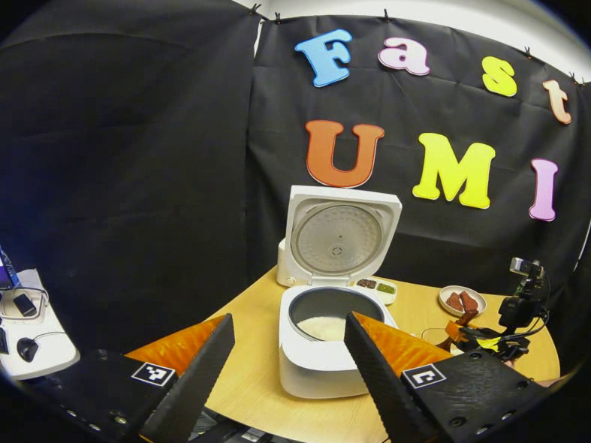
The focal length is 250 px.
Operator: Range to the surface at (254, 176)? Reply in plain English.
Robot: Roughly 98.6 cm from the viewpoint.
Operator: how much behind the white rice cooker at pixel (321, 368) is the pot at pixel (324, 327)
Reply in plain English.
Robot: It's 25.6 cm farther away.
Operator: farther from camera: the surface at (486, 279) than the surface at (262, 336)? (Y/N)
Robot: Y.
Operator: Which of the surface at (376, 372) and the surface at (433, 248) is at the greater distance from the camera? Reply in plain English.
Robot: The surface at (433, 248) is farther.
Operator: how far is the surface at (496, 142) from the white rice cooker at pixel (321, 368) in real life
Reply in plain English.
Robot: It's about 101.4 cm.
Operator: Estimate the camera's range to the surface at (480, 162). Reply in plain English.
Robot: Roughly 68.9 cm.
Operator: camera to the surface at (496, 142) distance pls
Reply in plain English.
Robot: The depth is 63.8 cm.
